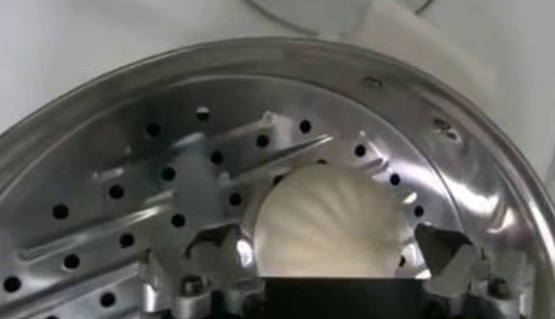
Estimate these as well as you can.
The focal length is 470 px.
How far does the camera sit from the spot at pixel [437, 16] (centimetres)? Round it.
46 centimetres
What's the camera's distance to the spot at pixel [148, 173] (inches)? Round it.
10 inches
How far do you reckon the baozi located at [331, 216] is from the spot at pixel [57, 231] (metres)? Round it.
0.14 metres
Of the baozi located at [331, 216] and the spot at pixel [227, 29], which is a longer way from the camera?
the spot at pixel [227, 29]
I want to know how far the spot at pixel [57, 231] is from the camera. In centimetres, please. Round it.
24 centimetres
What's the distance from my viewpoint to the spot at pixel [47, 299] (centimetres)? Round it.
24 centimetres
